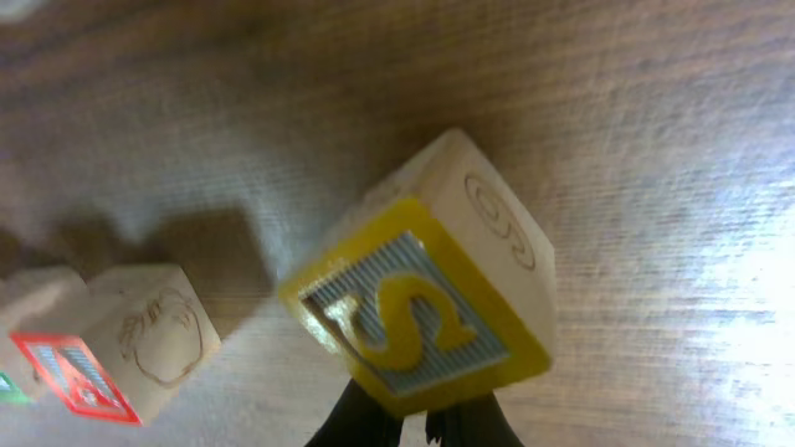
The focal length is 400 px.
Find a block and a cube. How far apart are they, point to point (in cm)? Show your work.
Block: pixel (420, 291), depth: about 5.3 cm
Cube: pixel (40, 287), depth: about 12.8 cm
Offset in the image plane: about 11.7 cm
Depth offset = 12.8 - 5.3 = 7.5 cm
Straight-line distance = sqrt(offset in the image plane^2 + depth offset^2) = sqrt(11.7^2 + 7.5^2) = 13.9 cm
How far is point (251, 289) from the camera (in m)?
0.111
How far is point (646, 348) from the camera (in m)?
0.082
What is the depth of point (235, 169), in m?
0.094
